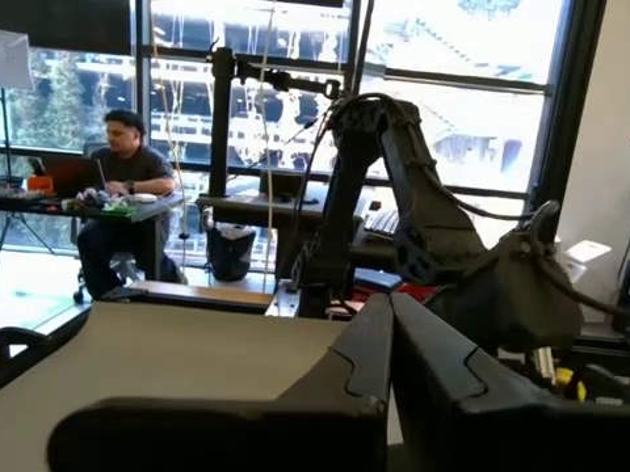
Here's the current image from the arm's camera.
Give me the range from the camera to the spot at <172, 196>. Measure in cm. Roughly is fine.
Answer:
Close to 249 centimetres.
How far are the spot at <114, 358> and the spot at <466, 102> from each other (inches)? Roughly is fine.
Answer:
Best guess: 126 inches.
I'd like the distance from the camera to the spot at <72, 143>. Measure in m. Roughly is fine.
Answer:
It's roughly 3.24 metres from the lens.
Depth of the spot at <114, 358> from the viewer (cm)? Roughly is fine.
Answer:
About 61 centimetres.
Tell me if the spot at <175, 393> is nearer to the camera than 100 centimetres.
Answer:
Yes
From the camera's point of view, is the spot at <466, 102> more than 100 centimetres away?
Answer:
Yes
